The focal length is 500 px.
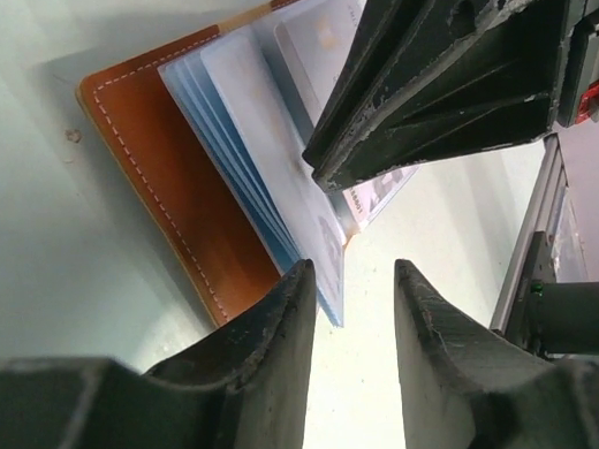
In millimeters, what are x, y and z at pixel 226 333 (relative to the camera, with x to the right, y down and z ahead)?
(-13, 20, 93)

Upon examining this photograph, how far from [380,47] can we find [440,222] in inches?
7.51

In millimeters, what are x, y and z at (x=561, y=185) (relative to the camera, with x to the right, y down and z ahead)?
(350, -51, 623)

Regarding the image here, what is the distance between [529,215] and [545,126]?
1.204 feet

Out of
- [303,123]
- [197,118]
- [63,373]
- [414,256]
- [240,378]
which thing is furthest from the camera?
[414,256]

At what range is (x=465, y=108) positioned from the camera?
0.14 metres

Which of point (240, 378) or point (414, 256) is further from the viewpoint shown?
point (414, 256)

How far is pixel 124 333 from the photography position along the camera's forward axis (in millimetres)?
142

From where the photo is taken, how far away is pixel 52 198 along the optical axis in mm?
130

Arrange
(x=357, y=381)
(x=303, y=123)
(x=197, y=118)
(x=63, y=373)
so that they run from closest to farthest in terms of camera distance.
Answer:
(x=63, y=373) < (x=197, y=118) < (x=303, y=123) < (x=357, y=381)

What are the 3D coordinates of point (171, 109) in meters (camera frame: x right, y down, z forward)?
(-0.036, -0.033, 0.146)

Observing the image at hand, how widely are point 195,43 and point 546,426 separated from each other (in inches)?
6.11

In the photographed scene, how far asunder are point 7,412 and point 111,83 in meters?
0.12

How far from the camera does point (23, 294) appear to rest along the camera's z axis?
0.12 metres

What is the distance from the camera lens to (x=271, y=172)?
0.492 ft

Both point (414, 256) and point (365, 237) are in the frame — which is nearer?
point (365, 237)

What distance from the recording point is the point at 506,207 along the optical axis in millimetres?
426

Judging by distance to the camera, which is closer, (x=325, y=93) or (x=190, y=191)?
(x=190, y=191)

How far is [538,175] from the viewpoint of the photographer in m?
0.54

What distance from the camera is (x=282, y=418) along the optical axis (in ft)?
0.28

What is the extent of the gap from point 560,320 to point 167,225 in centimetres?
36.6

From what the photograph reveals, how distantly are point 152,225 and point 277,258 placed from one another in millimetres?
38

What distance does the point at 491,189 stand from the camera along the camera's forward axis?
399 mm
